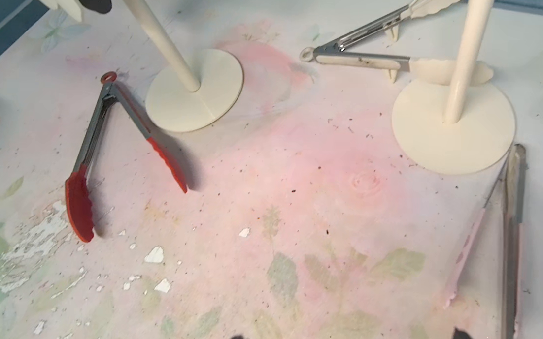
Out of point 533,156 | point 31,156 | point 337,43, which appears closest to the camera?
point 533,156

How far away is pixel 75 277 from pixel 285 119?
288mm

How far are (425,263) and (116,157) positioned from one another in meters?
0.41

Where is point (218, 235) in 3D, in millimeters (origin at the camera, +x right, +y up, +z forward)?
(-53, -69, 393)

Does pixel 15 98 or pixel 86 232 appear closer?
pixel 86 232

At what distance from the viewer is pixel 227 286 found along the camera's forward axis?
0.36 m

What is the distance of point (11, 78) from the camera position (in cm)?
64.0

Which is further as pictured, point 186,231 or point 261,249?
point 186,231

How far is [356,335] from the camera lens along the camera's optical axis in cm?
30.2

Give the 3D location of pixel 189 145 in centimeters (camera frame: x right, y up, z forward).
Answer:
(-10.0, 2.9, 46.4)

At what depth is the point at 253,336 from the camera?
1.089 ft

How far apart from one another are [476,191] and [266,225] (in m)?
0.23

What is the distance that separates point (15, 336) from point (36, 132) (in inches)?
10.54

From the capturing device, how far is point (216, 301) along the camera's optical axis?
1.178ft

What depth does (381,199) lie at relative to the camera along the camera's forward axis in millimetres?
351

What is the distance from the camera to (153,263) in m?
0.40

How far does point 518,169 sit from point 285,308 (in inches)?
10.81

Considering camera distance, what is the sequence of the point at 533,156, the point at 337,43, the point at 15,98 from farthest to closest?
the point at 15,98 → the point at 337,43 → the point at 533,156

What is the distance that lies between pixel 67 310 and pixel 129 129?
0.713 feet

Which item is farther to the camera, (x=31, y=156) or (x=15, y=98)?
(x=15, y=98)

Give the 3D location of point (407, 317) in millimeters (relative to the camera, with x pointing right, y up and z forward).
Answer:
(127, -128, 294)

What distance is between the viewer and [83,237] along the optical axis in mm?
415

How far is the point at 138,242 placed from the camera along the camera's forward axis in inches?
16.53
